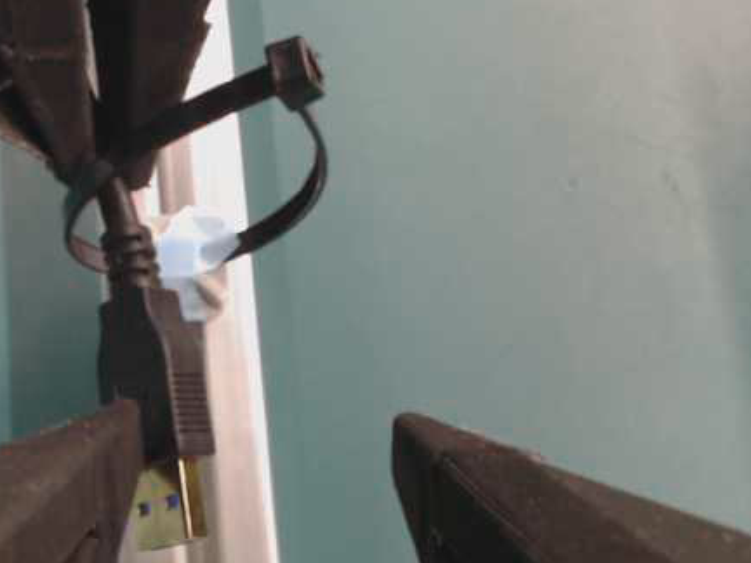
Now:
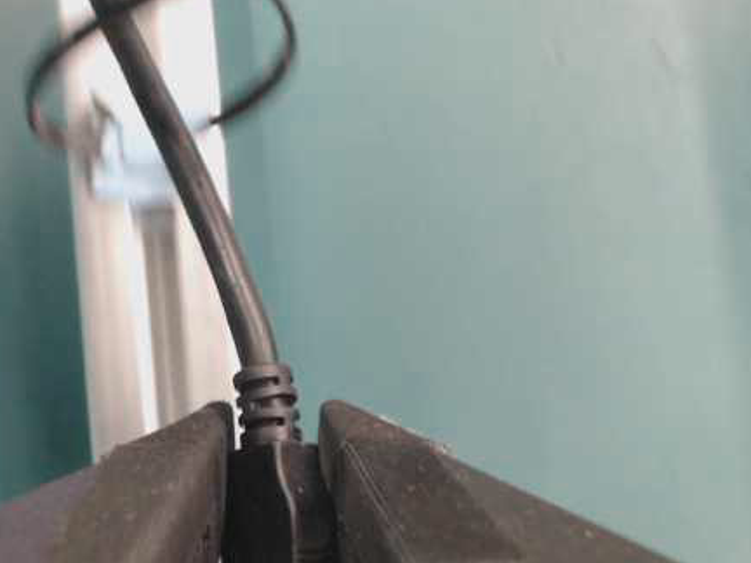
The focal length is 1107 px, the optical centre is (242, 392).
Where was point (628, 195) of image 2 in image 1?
[648, 317]
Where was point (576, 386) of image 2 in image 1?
hidden
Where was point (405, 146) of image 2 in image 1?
[428, 275]
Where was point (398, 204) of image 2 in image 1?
[423, 330]
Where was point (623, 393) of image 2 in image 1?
hidden
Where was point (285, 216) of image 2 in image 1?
[313, 343]
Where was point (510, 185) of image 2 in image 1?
[531, 309]
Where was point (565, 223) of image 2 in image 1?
[588, 345]
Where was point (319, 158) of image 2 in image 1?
[344, 288]
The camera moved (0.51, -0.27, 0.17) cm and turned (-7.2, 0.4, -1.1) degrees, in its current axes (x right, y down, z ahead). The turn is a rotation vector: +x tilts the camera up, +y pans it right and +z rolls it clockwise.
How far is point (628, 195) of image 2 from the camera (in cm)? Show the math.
Same point in image 1: (648, 317)
Lens distortion: small
Without the rotation = (648, 317) rotated by (7.2, -0.4, 1.1) degrees = (648, 184)
Disparity in x = 648 − 628 = 20 px
Pixels from centre = 648 − 242 = 406 px
Depth = (focal length × move right − pixels from centre × move ahead) ÷ disparity = (1107 × 0.51 − 406 × 0.17) ÷ 20 = (564.57 − 69.02) ÷ 20 = 495.55 ÷ 20 = 24.8 cm
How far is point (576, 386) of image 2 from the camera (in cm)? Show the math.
Same point in image 1: hidden, so can't triangulate
Depth ≈ 24.6 cm
